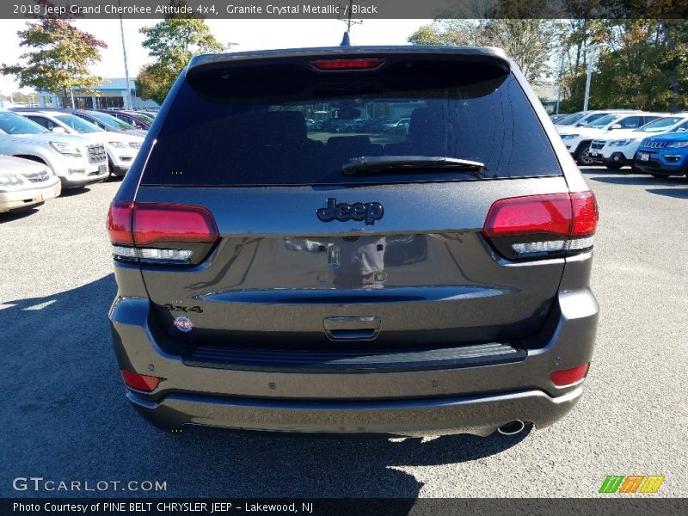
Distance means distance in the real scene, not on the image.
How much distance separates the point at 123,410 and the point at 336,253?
1.99 metres

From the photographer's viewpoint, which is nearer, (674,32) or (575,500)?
(575,500)

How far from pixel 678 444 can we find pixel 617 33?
36.7 metres

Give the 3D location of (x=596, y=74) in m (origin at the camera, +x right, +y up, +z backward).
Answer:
(16.84, 12.25, -33.19)

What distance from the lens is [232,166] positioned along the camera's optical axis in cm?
194

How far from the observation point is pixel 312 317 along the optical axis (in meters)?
1.92

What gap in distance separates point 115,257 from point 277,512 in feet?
4.46

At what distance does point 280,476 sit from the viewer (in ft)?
8.14

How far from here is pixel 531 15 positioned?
128ft

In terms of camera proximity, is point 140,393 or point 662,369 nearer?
point 140,393

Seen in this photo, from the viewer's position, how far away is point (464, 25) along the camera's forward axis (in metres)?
43.8

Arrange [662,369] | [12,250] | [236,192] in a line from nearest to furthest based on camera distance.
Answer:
[236,192], [662,369], [12,250]

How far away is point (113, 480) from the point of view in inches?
96.7

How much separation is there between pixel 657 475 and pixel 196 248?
247 centimetres

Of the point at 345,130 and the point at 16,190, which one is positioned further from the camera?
the point at 16,190

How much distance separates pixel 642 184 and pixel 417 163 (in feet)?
44.2

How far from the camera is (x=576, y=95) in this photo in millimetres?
37125

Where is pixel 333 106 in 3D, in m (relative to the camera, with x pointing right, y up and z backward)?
(-0.05, 0.64, -2.11)

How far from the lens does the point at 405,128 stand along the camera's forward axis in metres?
2.05

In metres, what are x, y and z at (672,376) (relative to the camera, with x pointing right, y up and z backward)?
(2.25, -0.81, -3.42)

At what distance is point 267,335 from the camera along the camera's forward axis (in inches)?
77.4

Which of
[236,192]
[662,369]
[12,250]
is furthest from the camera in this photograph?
[12,250]

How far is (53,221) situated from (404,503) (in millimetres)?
8184
